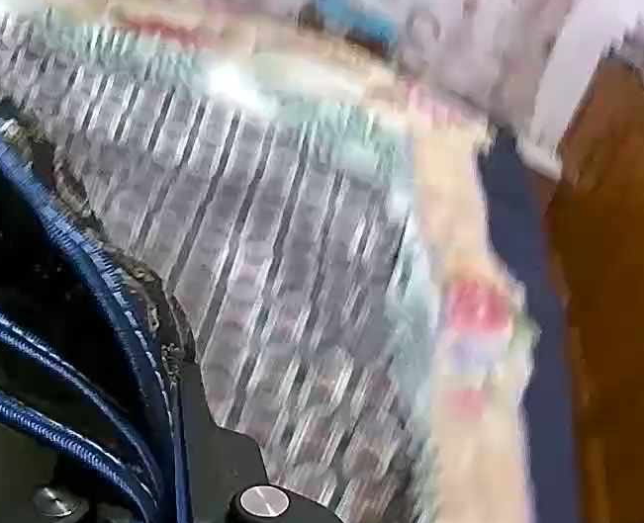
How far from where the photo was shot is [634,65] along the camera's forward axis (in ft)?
5.956

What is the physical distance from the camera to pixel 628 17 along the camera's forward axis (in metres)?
1.927

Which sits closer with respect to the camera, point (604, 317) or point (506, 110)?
point (604, 317)

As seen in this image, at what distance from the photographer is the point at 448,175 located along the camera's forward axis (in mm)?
1174

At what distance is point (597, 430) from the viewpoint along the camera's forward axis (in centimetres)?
137.7

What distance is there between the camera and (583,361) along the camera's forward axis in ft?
5.170

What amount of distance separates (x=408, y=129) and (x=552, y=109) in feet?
3.828

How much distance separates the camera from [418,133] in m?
1.261

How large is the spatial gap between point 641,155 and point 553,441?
119.3 centimetres

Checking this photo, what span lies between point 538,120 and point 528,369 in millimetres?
1590

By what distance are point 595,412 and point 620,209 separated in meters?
0.586

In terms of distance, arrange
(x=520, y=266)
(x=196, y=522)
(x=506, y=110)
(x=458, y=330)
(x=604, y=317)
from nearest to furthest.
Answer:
1. (x=196, y=522)
2. (x=458, y=330)
3. (x=520, y=266)
4. (x=604, y=317)
5. (x=506, y=110)

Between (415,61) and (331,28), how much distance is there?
378mm

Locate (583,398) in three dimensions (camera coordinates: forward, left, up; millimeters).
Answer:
(1499, -703, -356)

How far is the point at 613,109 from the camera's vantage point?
1.866m

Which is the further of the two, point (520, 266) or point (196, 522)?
point (520, 266)

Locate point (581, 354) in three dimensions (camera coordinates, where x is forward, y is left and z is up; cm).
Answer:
(160.1, -73.2, -25.6)

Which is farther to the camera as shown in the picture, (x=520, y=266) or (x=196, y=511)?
(x=520, y=266)

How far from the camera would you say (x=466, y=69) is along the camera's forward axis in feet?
6.817

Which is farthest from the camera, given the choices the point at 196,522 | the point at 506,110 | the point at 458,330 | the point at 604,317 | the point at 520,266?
the point at 506,110

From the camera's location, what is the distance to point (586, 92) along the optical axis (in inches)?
82.78

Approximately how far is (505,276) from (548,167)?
1.312m

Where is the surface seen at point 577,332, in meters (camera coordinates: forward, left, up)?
(1.669, -0.746, -0.205)
